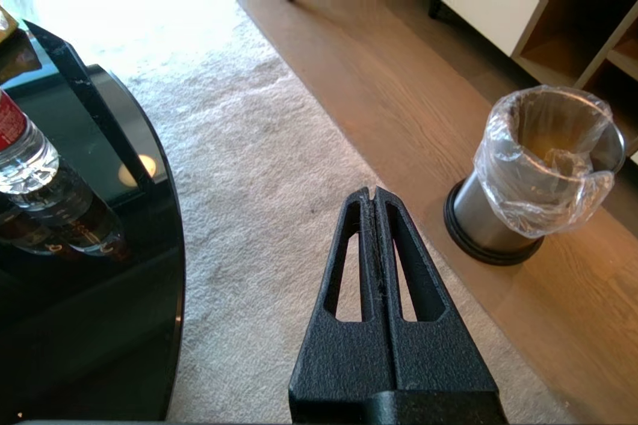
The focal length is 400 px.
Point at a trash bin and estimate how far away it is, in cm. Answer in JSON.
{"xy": [537, 187], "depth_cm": 59.9}
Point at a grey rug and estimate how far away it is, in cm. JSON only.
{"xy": [269, 167], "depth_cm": 93.1}
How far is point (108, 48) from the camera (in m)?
1.104
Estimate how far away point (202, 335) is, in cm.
74.1
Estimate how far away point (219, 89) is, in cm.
104.4
